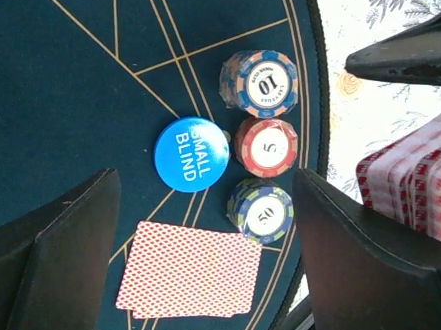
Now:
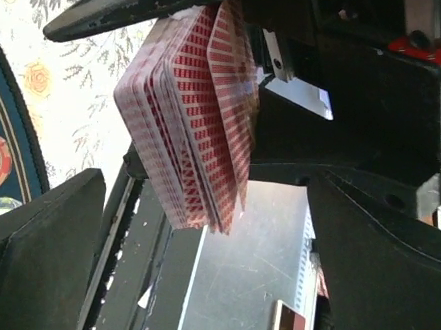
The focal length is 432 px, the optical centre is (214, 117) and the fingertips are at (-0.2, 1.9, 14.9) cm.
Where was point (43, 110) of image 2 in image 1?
[345, 112]
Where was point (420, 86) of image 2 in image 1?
out of view
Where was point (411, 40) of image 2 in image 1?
out of view
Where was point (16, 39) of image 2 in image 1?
[342, 36]
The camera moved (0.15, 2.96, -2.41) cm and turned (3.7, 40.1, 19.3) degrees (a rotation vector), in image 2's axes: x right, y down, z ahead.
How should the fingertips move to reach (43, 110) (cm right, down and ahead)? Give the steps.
Match in image 1: (345, 112)
Lens distortion: small
Corrected for the turn = (345, 112) rotated by (-3.7, -40.1, -19.3) degrees = (30, 150)
Parallax in y = 150 - 110 = 40 px
Pixels from centre = 150 - 117 = 33 px
Depth = (focal length * move down - pixels from centre * move ahead) / parallax = (432 * 2.96 - 33 * (-2.41)) / 40 = (1278.72 - (-79.53)) / 40 = 1358.25 / 40 = 34.0 cm
Right of the camera = (x - centre x) * depth / focal length = (43 - 214) * 34.0 / 432 = -13.5 cm
Down from the camera = (y - centre y) * depth / focal length = (110 - 117) * 34.0 / 432 = -0.6 cm
Offset = (right, down, depth) - fingertips = (-13.5, -0.6, 34.0) - (-0.2, 1.9, 14.9) = (-13.3, -2.5, 19.1) cm
Would the fingertips close on that exact spot? no
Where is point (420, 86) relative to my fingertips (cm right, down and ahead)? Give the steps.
Match in image 1: out of view, so can't triangulate
Depth: about 12.9 cm
Right of the camera = (x - centre x) * depth / focal length = (420 - 214) * 12.9 / 432 = 6.2 cm
Down from the camera = (y - centre y) * depth / focal length = (86 - 117) * 12.9 / 432 = -0.9 cm
Offset = (right, down, depth) - fingertips = (6.2, -0.9, 12.9) - (-0.2, 1.9, 14.9) = (6.4, -2.8, -2.0) cm
Would the fingertips close on that exact spot? no
